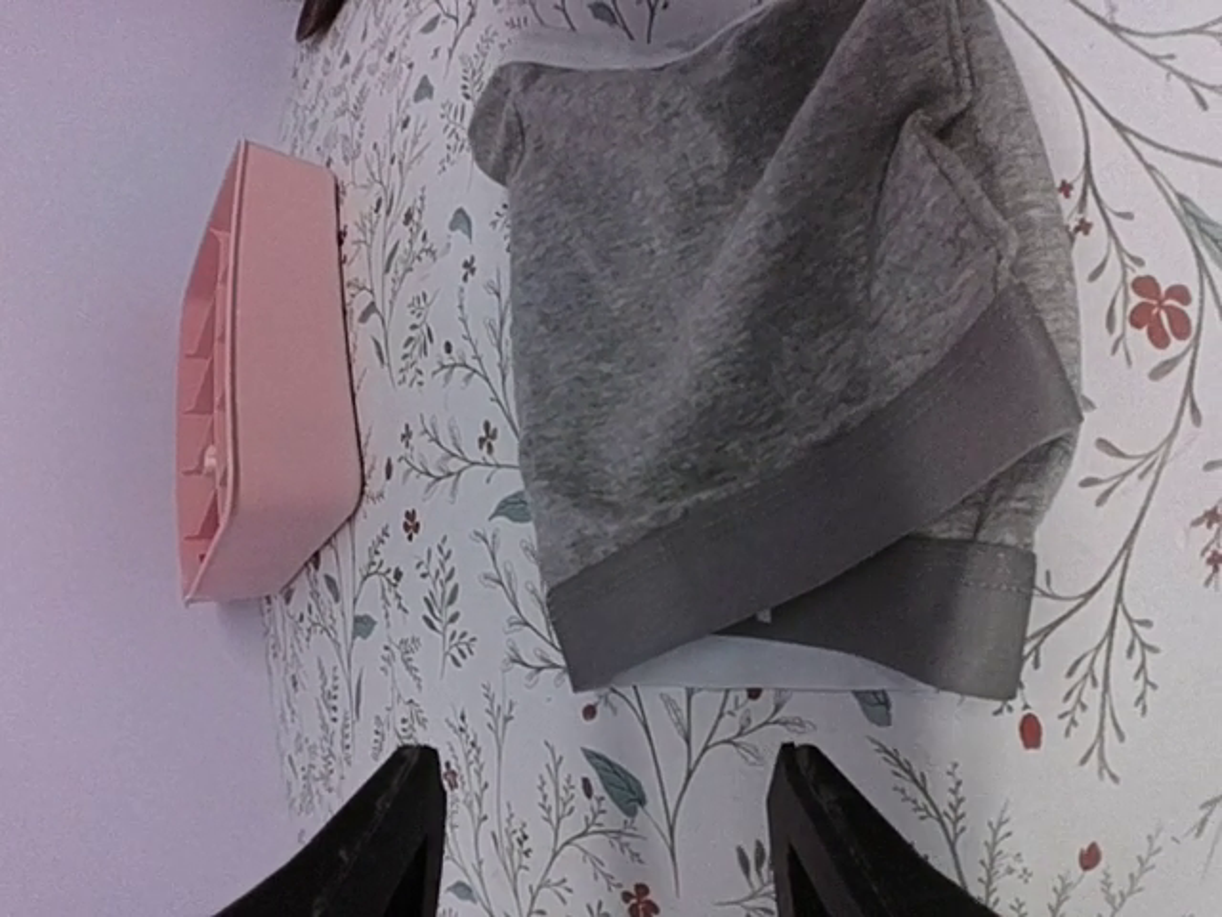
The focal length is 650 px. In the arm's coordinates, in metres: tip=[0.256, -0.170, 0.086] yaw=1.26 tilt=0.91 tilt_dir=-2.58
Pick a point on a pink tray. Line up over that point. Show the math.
Pink tray: at (270, 457)
Where the gripper would land: (842, 670)
Error right in the picture: about -0.280 m
Error up in the picture: about 0.068 m
Picture right, in the arm's axes = (cos(yaw), sin(yaw)) = (cos(1.26), sin(1.26)) = (0.306, 0.952)
Picture up, in the arm's axes = (-sin(yaw), cos(yaw)) = (-0.952, 0.306)
Move = error right * picture right + error up * picture up = -0.280 * (0.306, 0.952) + 0.068 * (-0.952, 0.306) = (-0.150, -0.246) m
Goal = tip + move = (0.256, -0.170) + (-0.150, -0.246) = (0.106, -0.416) m
Distance to move = sqrt((-0.150)^2 + (-0.246)^2) = 0.288 m
Lined up already (within 0.02 m)? 0.288 >= 0.02, so no
